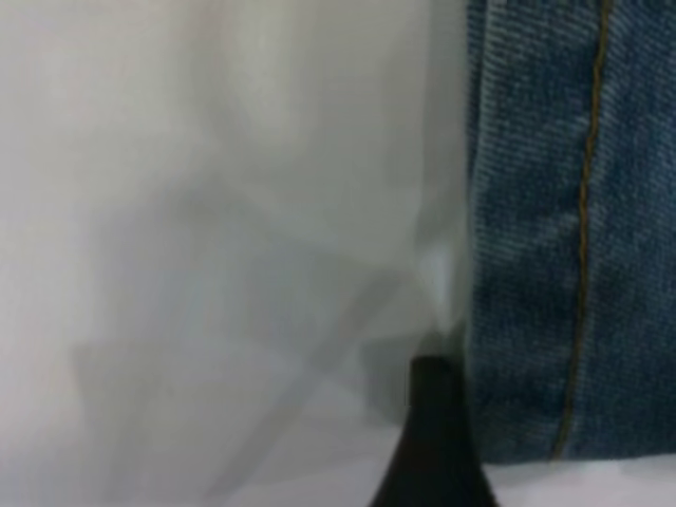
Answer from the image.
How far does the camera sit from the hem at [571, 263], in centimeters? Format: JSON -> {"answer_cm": 11.2}
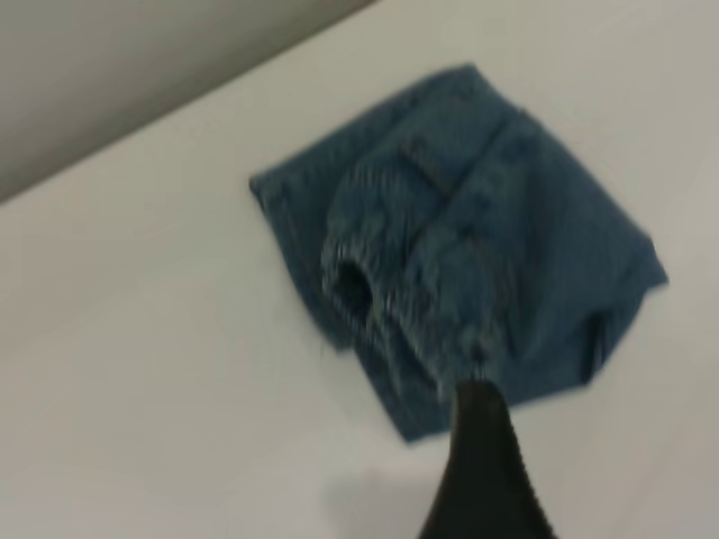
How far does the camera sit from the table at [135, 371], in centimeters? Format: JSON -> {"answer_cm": 59.1}
